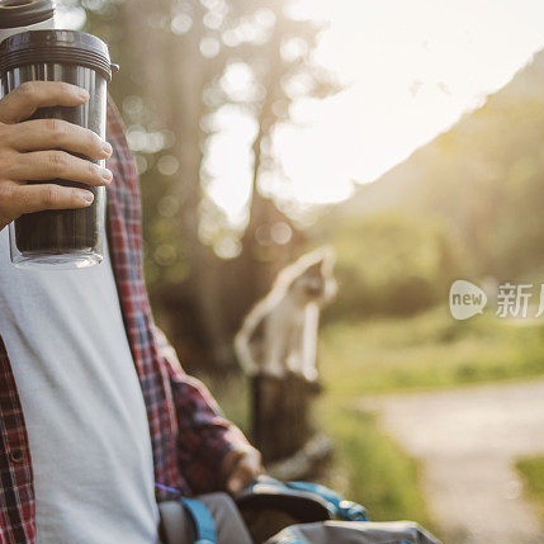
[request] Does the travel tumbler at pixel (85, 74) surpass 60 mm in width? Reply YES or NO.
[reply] YES
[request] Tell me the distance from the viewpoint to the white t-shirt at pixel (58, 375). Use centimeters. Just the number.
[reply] 66.7
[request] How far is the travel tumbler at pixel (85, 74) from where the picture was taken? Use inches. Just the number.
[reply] 20.6
